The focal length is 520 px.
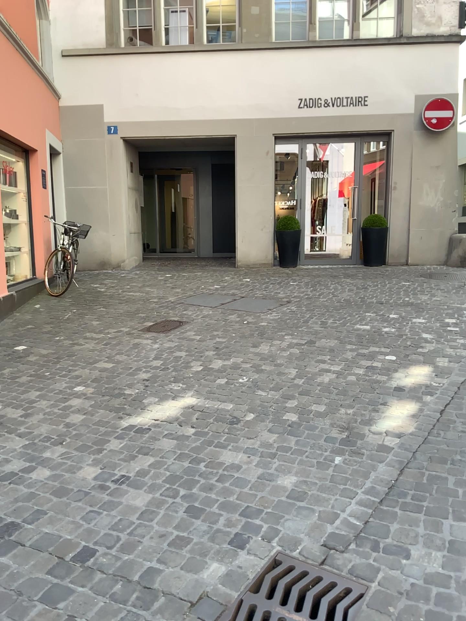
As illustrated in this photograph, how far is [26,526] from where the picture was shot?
2236mm

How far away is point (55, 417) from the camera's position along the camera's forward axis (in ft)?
11.0

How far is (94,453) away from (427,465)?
1.75 meters

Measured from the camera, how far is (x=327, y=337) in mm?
4859

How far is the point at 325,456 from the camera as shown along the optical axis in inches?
108

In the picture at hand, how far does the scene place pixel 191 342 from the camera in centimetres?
489

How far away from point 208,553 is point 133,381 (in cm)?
207

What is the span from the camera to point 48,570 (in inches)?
77.4

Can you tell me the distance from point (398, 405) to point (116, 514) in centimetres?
192

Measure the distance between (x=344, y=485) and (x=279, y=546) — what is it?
1.75 feet

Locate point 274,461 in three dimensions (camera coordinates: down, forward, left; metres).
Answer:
(0.80, 2.71, -0.21)

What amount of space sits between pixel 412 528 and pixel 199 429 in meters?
1.36

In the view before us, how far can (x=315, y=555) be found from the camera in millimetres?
2010

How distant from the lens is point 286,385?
3750 mm

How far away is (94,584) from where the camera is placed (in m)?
1.88

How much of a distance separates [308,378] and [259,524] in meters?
1.79

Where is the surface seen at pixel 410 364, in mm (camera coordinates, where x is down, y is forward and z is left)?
(440, 4133, -1405)

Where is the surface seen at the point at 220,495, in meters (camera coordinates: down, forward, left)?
(0.87, 2.43, 0.06)
